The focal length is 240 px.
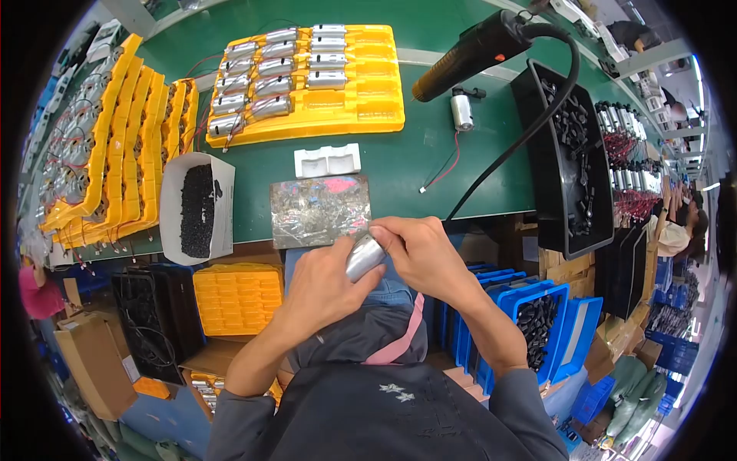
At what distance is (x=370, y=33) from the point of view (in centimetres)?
32.4

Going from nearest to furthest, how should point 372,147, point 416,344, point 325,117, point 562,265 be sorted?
point 325,117 < point 372,147 < point 416,344 < point 562,265

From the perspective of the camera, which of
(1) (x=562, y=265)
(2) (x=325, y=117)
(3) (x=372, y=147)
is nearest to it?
(2) (x=325, y=117)

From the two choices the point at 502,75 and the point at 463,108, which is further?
the point at 502,75

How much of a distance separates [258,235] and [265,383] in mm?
221

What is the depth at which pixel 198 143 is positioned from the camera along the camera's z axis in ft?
0.95

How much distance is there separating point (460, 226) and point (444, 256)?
1097 mm

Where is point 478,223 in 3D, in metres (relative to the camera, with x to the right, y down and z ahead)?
(0.542, -0.036, 1.174)

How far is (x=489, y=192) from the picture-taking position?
396 mm

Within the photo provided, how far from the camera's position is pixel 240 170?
0.32 meters

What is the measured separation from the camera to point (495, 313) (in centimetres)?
24.6

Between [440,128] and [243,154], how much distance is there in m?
0.33

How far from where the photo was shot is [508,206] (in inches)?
15.90

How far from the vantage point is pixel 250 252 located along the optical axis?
84.7cm

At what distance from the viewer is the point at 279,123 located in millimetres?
313

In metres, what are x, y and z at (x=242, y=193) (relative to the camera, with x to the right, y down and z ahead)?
(-0.209, -0.058, 0.323)

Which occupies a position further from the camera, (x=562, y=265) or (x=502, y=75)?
(x=562, y=265)

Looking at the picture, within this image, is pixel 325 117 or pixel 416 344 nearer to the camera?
pixel 325 117

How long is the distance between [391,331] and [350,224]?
24.0 cm

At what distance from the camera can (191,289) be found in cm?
65.7

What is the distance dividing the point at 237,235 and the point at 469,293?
13.17 inches

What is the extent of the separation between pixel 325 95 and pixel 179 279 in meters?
0.76

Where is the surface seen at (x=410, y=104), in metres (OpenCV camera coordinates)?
(0.058, -0.214, 0.358)
